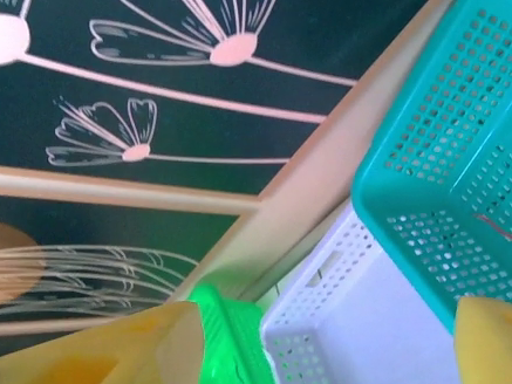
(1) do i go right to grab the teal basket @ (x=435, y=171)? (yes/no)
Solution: Yes
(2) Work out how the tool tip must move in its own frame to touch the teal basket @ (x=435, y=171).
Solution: 4.6 inches to the right, 6.1 inches down and 13.5 inches forward
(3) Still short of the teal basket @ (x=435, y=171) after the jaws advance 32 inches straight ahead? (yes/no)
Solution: No
